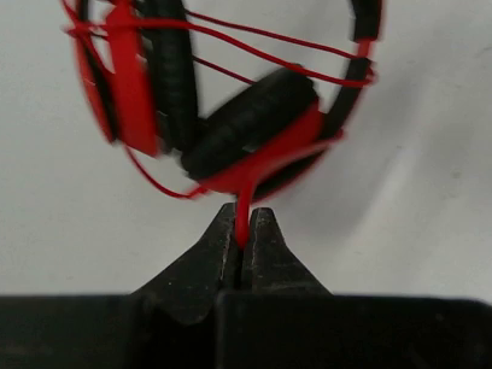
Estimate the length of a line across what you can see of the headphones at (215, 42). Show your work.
True size ≈ 16.1 cm
Edges: (73, 22), (370, 65)
Size in the image = sqrt((370 - 73)^2 + (65 - 22)^2) = 300 px
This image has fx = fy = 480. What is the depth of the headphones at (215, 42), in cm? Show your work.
Depth = focal length * true size / size in the image = 480 * 16.1 / 300 = 25.8 cm
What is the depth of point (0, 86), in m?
0.50
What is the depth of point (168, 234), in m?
0.41
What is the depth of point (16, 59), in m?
0.50
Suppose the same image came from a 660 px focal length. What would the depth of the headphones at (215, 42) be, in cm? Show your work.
Depth = focal length * true size / size in the image = 660 * 16.1 / 300 = 35.4 cm
